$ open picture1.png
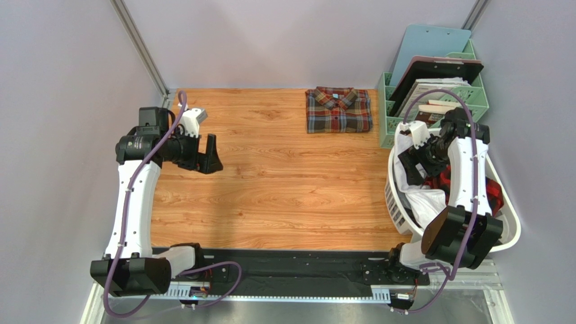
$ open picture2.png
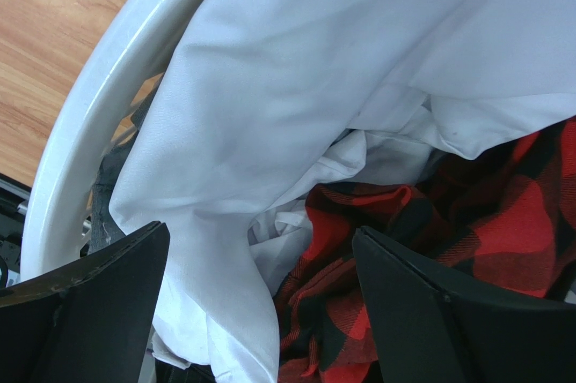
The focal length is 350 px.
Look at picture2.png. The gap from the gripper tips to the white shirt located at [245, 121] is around 5 cm.
